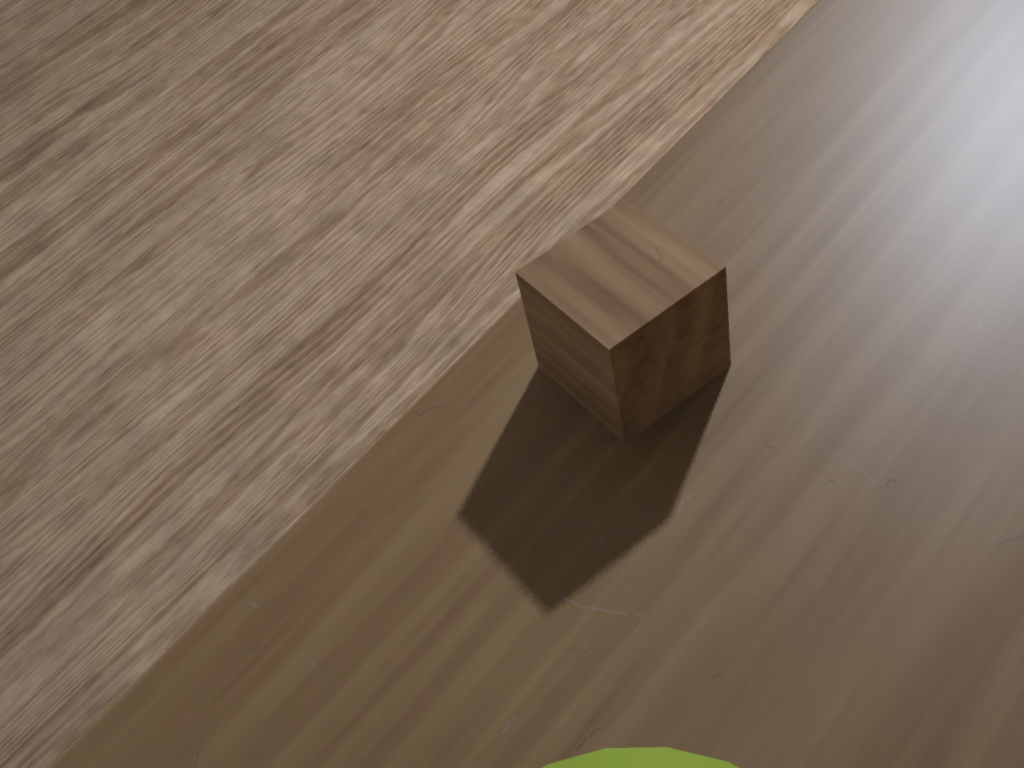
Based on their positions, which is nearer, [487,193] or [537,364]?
[537,364]

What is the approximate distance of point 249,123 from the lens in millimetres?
1711

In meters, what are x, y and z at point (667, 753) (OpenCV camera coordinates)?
(0.019, 0.045, 0.141)

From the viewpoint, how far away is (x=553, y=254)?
0.732 feet

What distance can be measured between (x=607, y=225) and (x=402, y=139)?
1.440m

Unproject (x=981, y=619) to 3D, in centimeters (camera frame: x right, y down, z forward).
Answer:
(7.7, 3.9, 19.1)

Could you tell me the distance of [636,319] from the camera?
0.685ft

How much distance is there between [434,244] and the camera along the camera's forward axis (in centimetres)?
147.3

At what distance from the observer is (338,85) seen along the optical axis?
173.3 cm

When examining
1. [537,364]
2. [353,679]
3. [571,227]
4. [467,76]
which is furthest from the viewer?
[467,76]

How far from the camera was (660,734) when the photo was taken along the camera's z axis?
188mm

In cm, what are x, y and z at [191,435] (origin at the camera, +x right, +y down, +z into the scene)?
(-36.8, 5.9, 133.9)

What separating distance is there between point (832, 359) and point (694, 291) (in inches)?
1.49

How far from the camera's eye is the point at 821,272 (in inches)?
9.68

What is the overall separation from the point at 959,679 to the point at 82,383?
1.376 m

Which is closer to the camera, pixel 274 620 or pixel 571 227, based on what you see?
pixel 274 620

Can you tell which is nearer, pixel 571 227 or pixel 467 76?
pixel 571 227

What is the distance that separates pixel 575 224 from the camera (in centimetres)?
145.0

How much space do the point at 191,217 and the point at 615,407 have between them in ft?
4.816

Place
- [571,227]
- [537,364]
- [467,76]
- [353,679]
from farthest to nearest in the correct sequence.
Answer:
[467,76], [571,227], [537,364], [353,679]

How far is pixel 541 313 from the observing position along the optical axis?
22.3 cm

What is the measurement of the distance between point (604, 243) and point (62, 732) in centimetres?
107.0

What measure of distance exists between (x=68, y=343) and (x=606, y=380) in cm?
138.8
